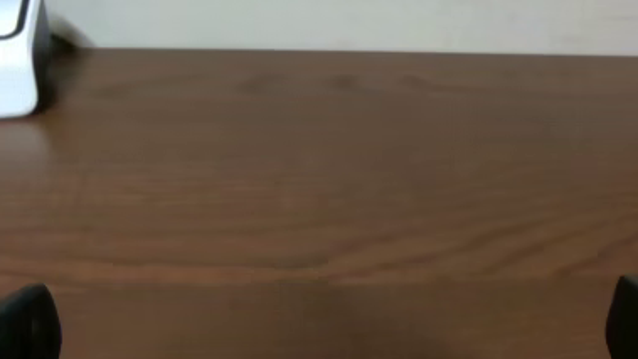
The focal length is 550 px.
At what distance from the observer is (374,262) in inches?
13.46

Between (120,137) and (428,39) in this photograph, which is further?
(428,39)

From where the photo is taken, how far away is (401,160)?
0.433 metres

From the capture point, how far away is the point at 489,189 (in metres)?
0.407

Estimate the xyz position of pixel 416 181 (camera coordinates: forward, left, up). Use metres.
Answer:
(0.411, -0.073, -0.001)

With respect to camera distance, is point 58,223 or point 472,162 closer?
point 58,223

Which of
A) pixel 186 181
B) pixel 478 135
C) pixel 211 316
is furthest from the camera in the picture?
pixel 478 135

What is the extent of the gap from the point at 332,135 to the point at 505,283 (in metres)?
0.190

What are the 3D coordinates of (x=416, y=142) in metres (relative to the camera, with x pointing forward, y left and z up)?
(0.456, -0.082, 0.032)

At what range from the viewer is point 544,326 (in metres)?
0.308

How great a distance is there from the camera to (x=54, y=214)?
363 mm

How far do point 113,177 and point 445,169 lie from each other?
248mm

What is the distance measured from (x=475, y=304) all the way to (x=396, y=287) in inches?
1.79

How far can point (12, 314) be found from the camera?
0.084 m

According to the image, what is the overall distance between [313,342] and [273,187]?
13.4 cm

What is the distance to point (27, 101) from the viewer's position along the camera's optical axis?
1.462 feet

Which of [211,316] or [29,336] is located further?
[211,316]

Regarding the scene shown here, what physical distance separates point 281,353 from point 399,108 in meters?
0.279

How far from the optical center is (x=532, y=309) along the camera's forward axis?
318mm

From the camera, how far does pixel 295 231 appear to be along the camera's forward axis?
361 mm

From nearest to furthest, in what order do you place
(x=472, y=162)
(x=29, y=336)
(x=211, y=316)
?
1. (x=29, y=336)
2. (x=211, y=316)
3. (x=472, y=162)

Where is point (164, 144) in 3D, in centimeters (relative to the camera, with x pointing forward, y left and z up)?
(43.5, 12.3, 2.9)
